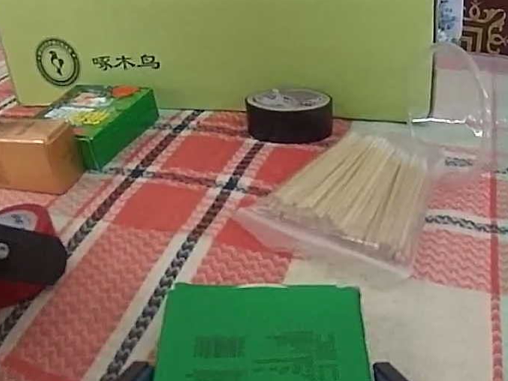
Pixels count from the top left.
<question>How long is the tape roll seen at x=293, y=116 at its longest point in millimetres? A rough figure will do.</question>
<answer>44</answer>
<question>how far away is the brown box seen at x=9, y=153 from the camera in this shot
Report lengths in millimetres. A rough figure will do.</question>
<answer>260</answer>
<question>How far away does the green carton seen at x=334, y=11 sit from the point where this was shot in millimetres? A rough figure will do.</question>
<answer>266</answer>
